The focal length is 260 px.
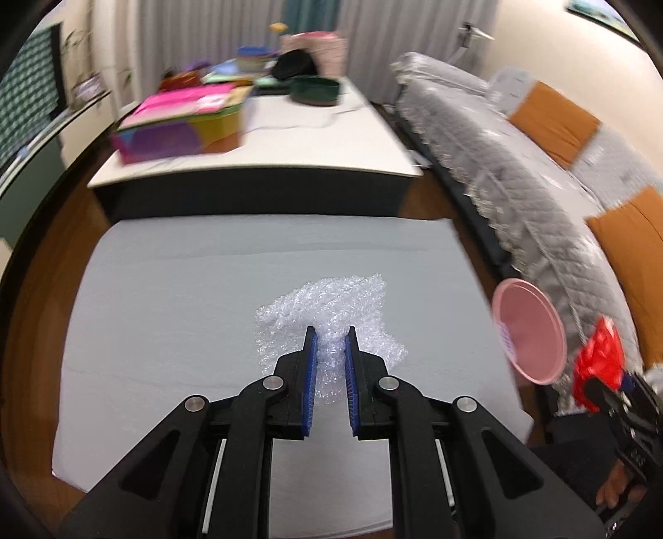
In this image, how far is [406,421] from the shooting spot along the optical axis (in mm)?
60

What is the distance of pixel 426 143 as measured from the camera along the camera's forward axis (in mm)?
1171

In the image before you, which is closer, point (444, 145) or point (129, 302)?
point (129, 302)

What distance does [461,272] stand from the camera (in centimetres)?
41.0

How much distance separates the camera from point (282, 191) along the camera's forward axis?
383 millimetres

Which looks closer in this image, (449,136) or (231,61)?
(231,61)

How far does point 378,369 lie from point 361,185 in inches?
13.95

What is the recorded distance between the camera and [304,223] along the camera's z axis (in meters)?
0.41

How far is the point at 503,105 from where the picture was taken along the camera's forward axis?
1.17 meters

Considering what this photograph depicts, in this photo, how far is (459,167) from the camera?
94.2 cm

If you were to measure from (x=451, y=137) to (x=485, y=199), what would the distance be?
0.38 meters

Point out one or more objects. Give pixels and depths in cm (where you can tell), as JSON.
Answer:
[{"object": "white foam net sleeve", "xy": [332, 315]}, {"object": "grey mat", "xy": [187, 315], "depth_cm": 29.2}, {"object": "red wrapper", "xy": [599, 361]}]

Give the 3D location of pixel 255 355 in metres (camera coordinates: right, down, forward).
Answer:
(-0.090, 0.100, 0.281)

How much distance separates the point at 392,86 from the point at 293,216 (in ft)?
6.77

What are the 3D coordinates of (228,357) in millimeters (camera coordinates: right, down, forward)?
(-123, 103, 273)

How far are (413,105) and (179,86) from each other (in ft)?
4.44

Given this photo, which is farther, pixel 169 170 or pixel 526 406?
pixel 526 406

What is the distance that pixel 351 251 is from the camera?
1.294 feet
